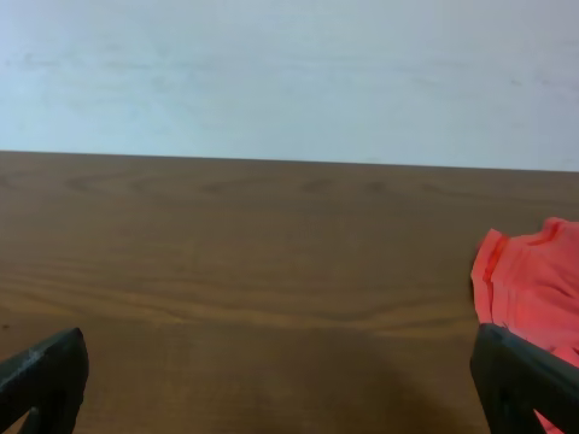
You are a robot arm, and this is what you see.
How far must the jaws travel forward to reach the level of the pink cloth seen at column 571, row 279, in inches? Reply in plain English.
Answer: For the fingertips to be even with the pink cloth, the arm must advance 8.9 inches.
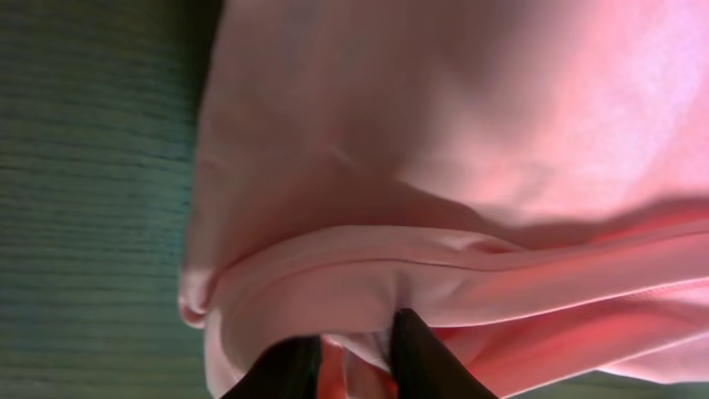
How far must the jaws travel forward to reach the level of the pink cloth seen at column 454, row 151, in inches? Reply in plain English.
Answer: For the fingertips to be even with the pink cloth, the arm must advance 1.4 inches.
